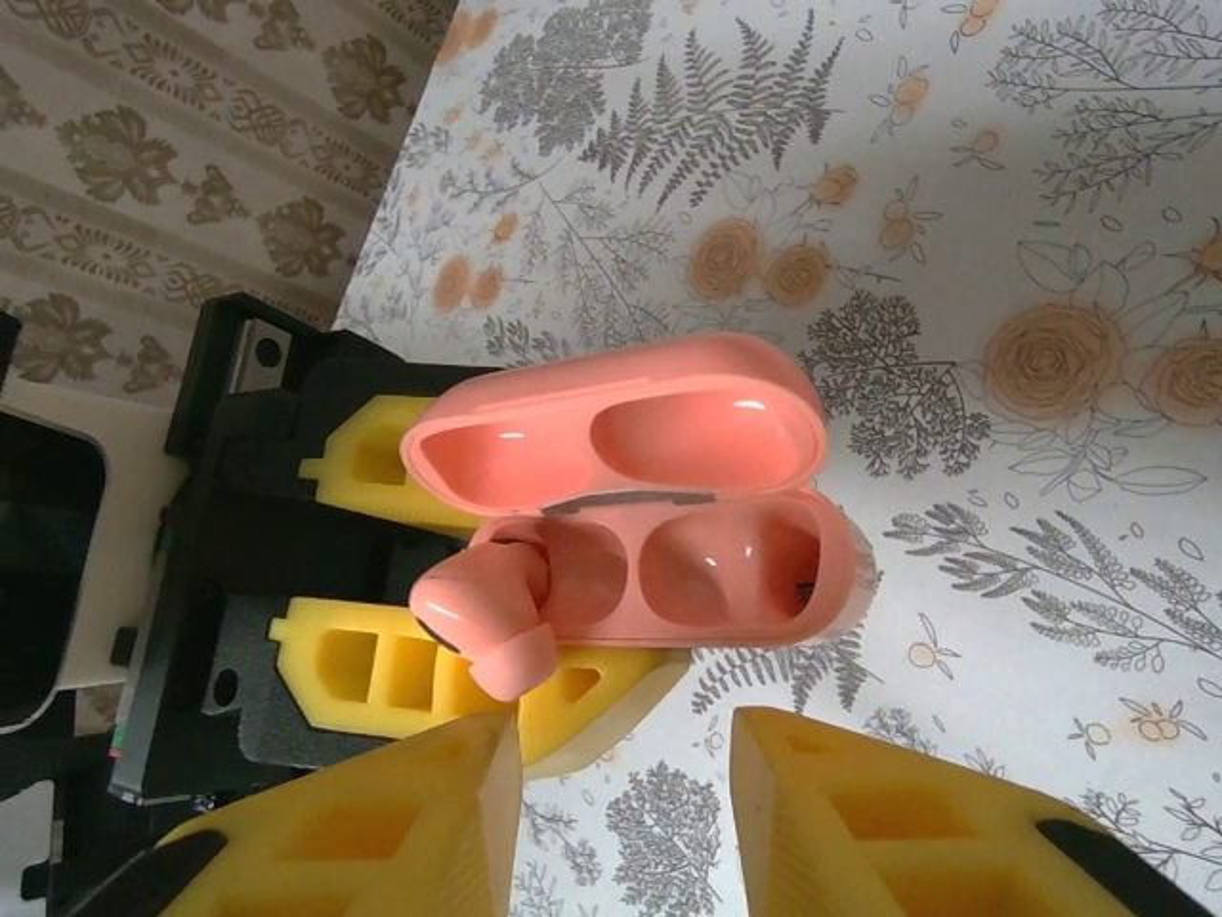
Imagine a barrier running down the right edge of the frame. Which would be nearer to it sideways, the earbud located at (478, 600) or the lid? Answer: The lid.
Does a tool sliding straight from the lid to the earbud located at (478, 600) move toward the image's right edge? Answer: No.
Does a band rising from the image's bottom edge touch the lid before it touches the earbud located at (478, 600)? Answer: No.
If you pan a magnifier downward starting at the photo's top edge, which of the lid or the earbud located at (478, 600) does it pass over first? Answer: The lid.
